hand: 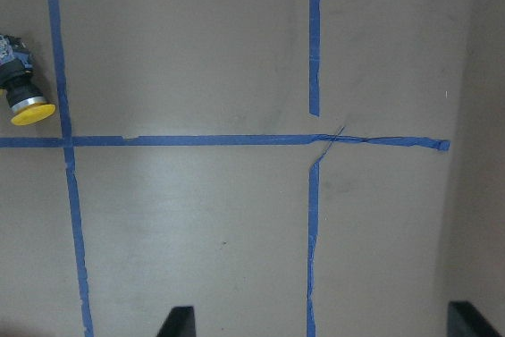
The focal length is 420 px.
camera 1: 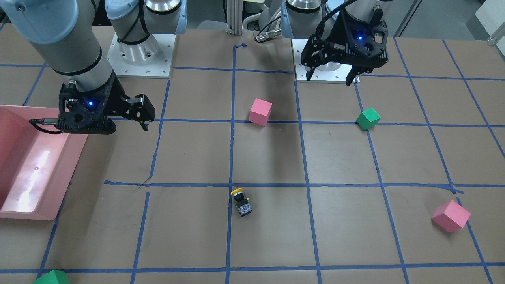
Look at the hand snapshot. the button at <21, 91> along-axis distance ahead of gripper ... 21.9 cm.
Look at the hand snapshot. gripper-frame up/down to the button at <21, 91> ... Up 10.0 cm.
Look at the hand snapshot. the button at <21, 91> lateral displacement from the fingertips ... Left 25.2 cm.
